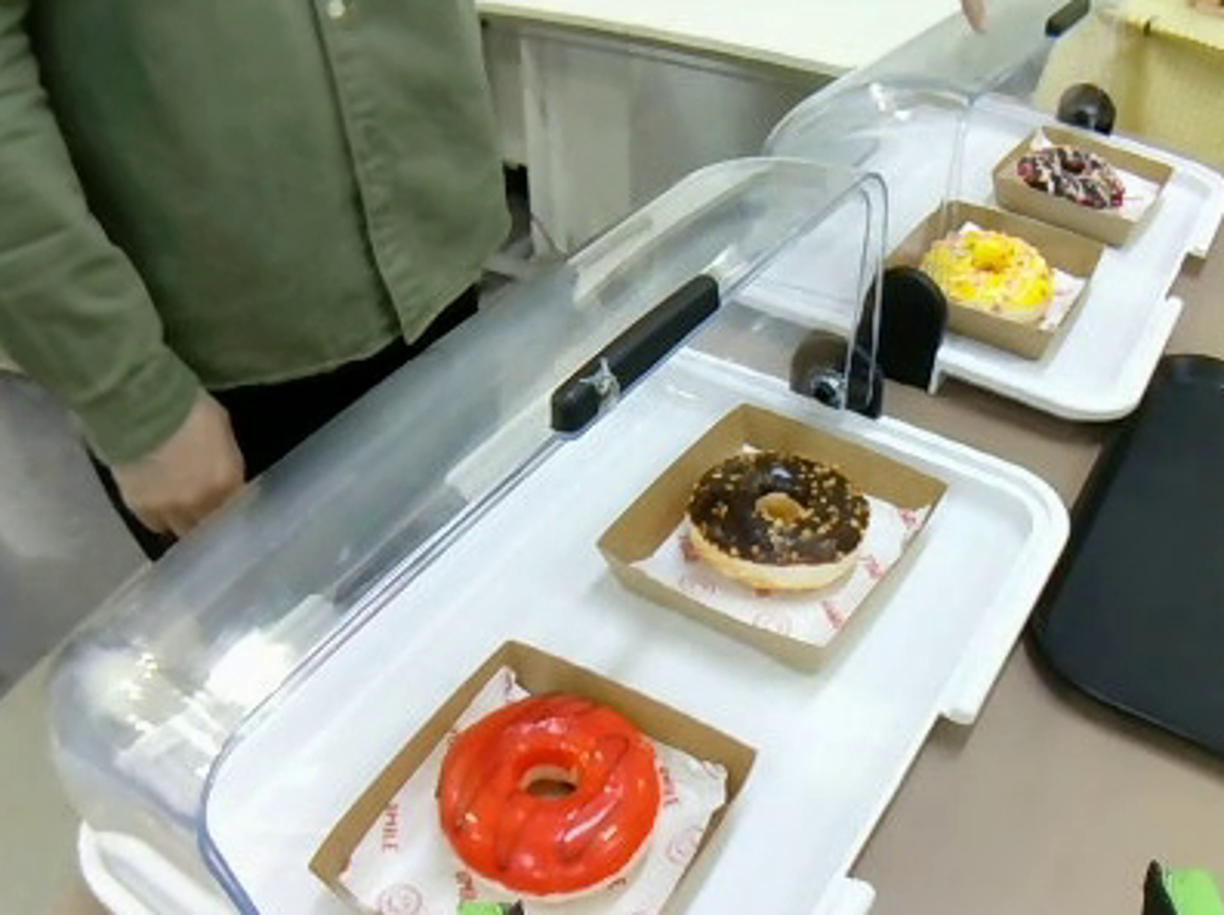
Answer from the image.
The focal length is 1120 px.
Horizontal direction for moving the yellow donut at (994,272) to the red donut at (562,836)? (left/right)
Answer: left
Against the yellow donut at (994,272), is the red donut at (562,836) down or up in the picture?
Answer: down
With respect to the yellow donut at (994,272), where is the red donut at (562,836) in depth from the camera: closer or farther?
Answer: closer
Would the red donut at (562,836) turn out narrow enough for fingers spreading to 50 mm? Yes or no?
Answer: no
